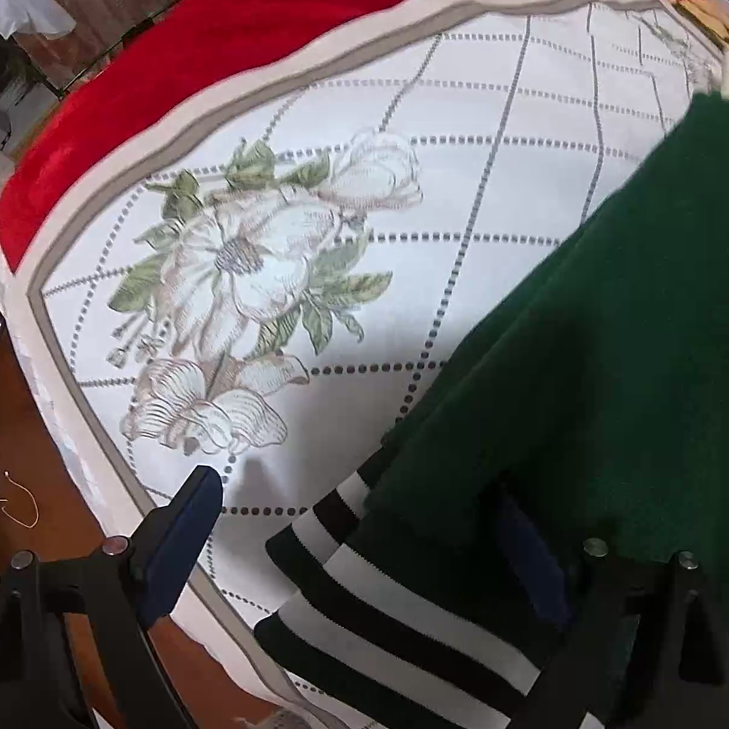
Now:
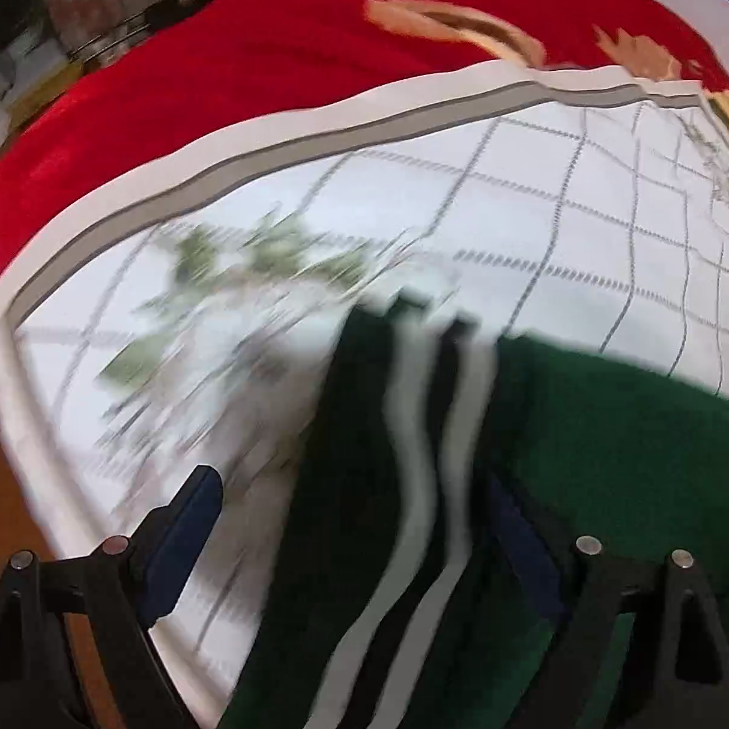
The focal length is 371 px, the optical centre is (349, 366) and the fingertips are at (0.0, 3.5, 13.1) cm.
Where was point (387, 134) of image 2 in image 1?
[336, 68]
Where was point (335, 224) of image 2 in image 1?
[296, 143]
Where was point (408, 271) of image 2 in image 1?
[367, 164]
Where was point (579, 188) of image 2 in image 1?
[531, 78]
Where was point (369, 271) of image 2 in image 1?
[331, 171]
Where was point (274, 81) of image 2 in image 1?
[231, 52]
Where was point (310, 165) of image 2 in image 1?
[270, 105]
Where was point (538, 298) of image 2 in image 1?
[503, 166]
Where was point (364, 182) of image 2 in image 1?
[318, 107]
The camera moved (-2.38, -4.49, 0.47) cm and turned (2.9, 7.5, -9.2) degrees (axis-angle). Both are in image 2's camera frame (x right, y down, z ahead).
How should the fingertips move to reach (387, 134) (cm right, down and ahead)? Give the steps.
Match in image 1: (336, 68)
Lens distortion: large, but it has little effect on this depth
Corrected for the turn = (336, 68) rotated by (-2.9, -7.5, 9.2) degrees = (334, 94)
Shift in x = 334 - 387 = -53 px
Pixels from centre = 334 - 349 = -15 px
Depth = (focal length * move right - pixels from centre * move ahead) / shift = (371 * (-2.38) - (-15) * 0.47) / (-53) = (-882.98 - (-7.05)) / (-53) = -875.93 / (-53) = 16.5 cm
Right of the camera ~ 2.0 cm
Down from the camera ~ -12.0 cm
From the fingertips = (right, down, depth) - fingertips = (2.0, -12.0, 16.5) - (0.0, 3.5, 13.1) = (2.0, -15.5, 3.4) cm
Between the fingers? no
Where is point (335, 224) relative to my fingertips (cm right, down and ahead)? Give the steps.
Match in image 1: (296, 143)
Lens distortion: too large to triangulate
Estimated depth ~ 16.4 cm
Right of the camera ~ -0.6 cm
Down from the camera ~ -6.6 cm
From the fingertips = (right, down, depth) - fingertips = (-0.6, -6.6, 16.4) - (0.0, 3.5, 13.1) = (-0.6, -10.1, 3.3) cm
Between the fingers? no
